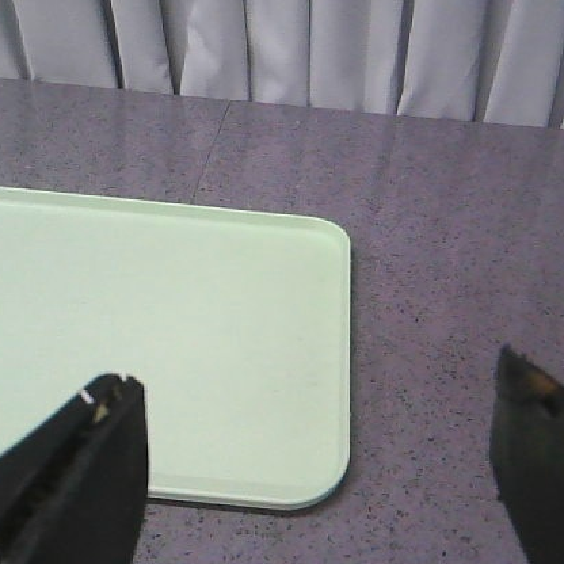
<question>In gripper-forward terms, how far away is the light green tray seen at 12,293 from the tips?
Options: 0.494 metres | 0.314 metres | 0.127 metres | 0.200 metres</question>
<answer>0.314 metres</answer>
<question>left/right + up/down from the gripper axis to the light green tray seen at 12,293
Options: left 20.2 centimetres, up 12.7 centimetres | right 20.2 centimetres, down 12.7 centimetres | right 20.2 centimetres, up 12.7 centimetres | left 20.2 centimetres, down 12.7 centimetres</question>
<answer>left 20.2 centimetres, down 12.7 centimetres</answer>
